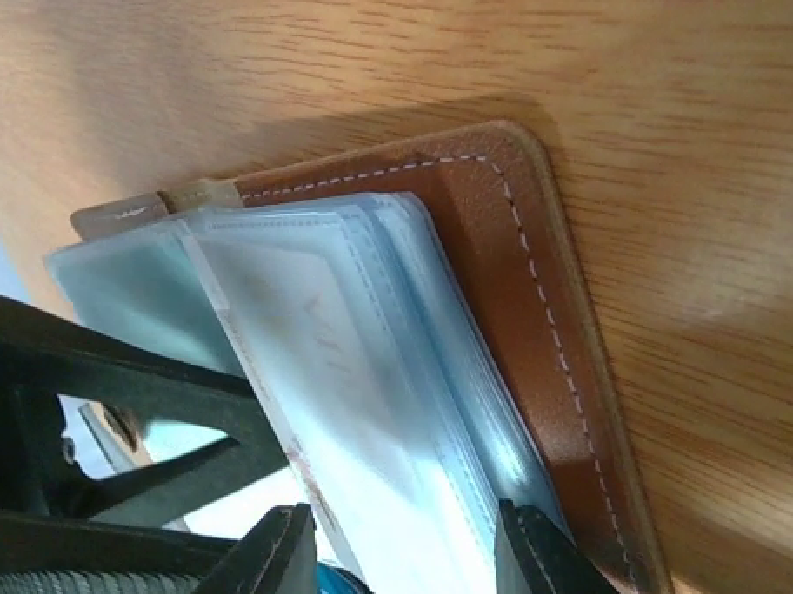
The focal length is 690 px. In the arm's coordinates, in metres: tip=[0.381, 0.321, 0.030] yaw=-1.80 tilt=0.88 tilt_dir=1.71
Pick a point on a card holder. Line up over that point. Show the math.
Card holder: pixel (482, 179)
Where the gripper would land: (447, 506)
Offset right in the picture ≈ -0.006 m, ignoring height (the point only appears right of the landing spot because of the viewpoint)
Offset up in the picture ≈ 0.049 m
Picture right, in the arm's axes = (cos(yaw), sin(yaw)) = (cos(-1.80), sin(-1.80)) = (-0.227, -0.974)
Picture up, in the arm's axes = (-sin(yaw), cos(yaw)) = (0.974, -0.227)
Move = offset right · picture right + offset up · picture up = -0.006 · (-0.227, -0.974) + 0.049 · (0.974, -0.227) = (0.049, -0.005) m
New position = tip + move = (0.381, 0.321) + (0.049, -0.005) = (0.430, 0.316) m
Distance to move = √(0.049² + (-0.005)²) = 0.049 m
Lined up before the move (within 0.02 m)? 0.049 ≥ 0.02, so no
